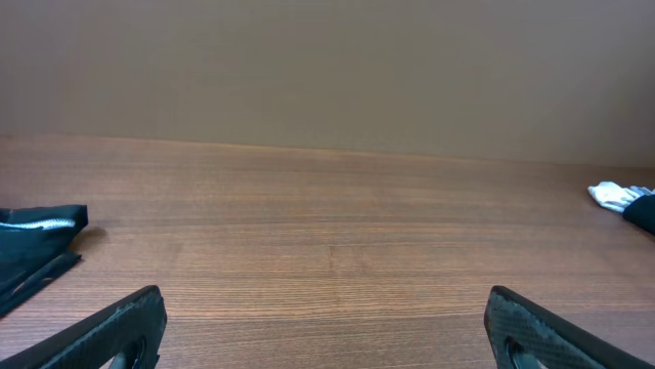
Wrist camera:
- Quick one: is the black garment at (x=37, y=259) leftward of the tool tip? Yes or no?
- Yes.
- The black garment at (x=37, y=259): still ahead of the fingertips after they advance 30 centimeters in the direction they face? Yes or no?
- No.
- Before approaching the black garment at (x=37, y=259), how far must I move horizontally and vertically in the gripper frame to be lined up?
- Left 26.0 centimeters and down 11.7 centimeters.
